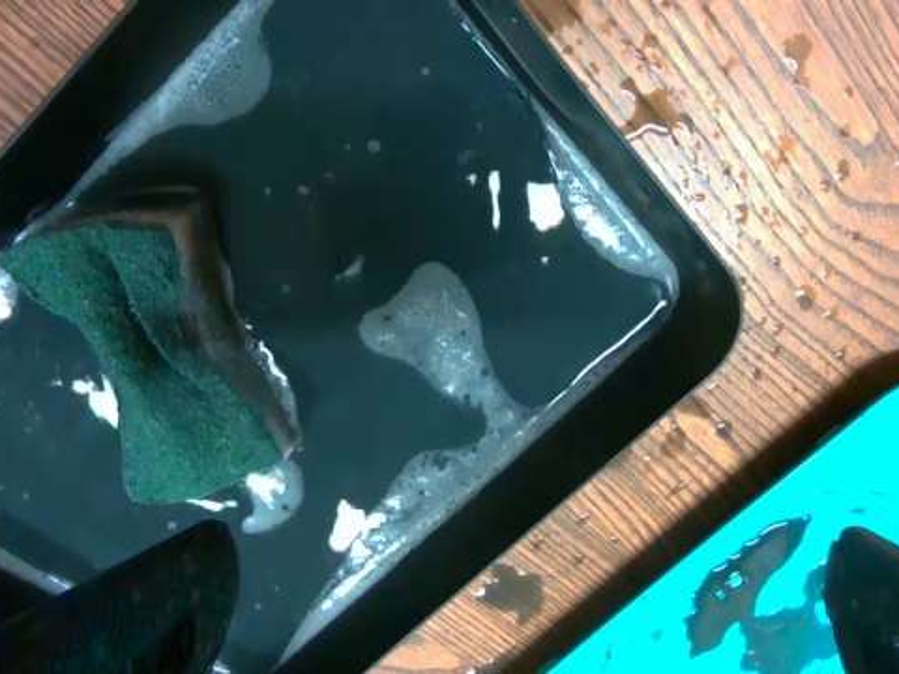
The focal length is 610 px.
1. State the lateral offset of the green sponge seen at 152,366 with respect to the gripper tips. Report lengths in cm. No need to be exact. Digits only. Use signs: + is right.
-11
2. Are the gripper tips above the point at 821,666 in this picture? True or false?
True
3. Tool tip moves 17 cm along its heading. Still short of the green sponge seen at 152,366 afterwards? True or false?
False
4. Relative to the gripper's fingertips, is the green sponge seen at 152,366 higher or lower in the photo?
Higher
